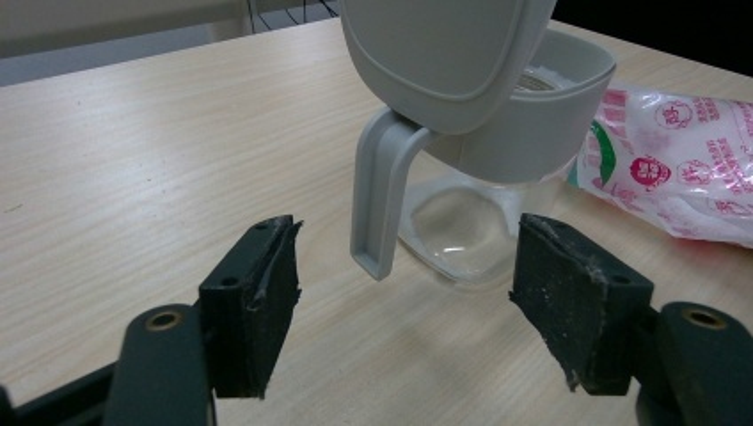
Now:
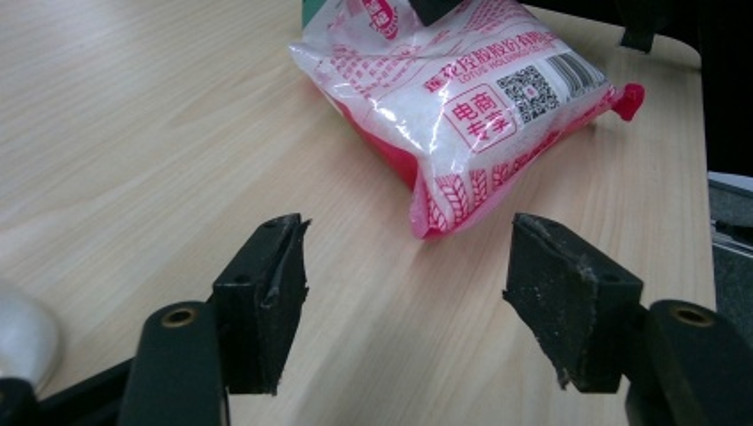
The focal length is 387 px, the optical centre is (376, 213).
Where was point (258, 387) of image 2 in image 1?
on the gripper
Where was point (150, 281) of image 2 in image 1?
[567, 215]
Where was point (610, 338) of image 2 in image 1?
on the gripper
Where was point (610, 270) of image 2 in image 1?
on the gripper
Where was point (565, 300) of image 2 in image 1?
on the gripper
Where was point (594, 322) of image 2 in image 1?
on the gripper
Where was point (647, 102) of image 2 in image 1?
out of view
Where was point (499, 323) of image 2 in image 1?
out of view
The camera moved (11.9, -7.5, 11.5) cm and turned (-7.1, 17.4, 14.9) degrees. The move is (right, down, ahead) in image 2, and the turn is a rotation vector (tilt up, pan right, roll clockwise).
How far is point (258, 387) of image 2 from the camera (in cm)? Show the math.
In image 1: it moves with the camera, so can't triangulate
Depth by eye ≈ 7.1 cm
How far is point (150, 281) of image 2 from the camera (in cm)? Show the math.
In image 1: (567, 215)
Lens distortion: small
With the camera's turn undone = (567, 215) rotated by (7.1, -17.4, -14.9) degrees = (428, 138)
Disparity in x = 428 - 150 = 278 px
Pixels from centre = 428 - 376 = 52 px
Depth = (focal length * move right - pixels from centre * move ahead) / disparity = (387 * 11.9 - 52 * 11.5) / 278 = (4605.3 - 598) / 278 = 4007.3 / 278 = 14.4 cm
